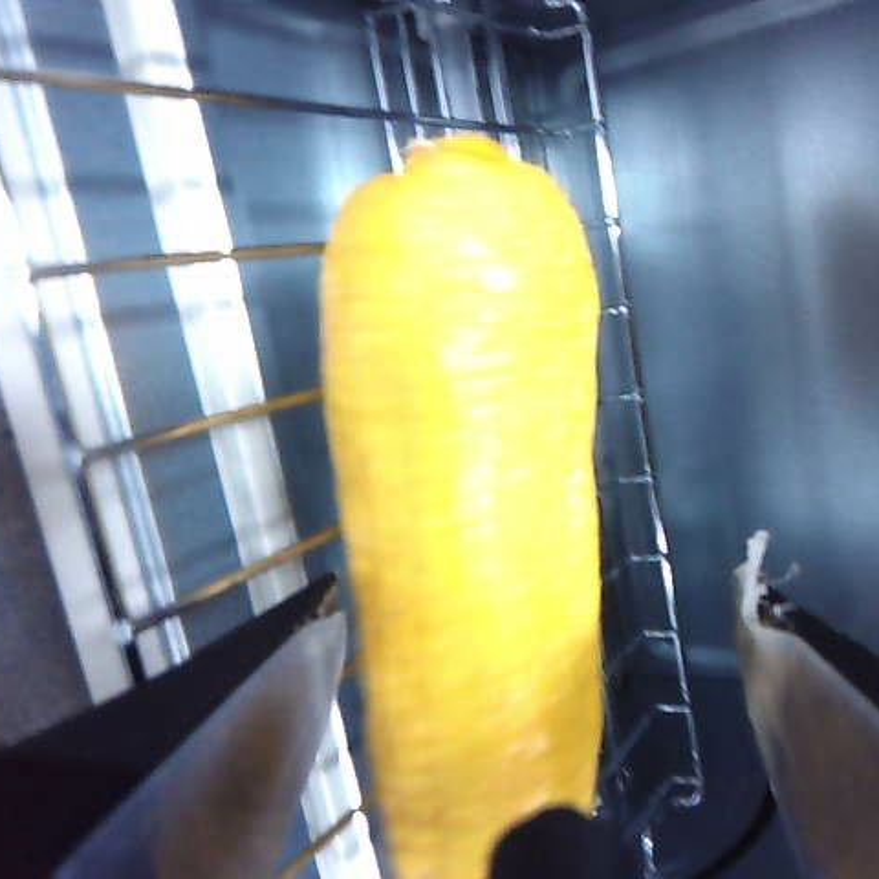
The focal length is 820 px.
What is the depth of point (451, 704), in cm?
13.1
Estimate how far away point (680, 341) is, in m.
0.267
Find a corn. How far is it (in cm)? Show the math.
Position in the image: (467, 515)
Edges: (339, 507), (597, 505)
Size in the image = sqrt((597 - 339)^2 + (507 - 505)^2) = 258 px
Actual size: about 4.3 cm
Depth = focal length * actual size / size in the image = 820 * 4.3 / 258 = 13.7 cm
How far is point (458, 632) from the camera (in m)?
0.129
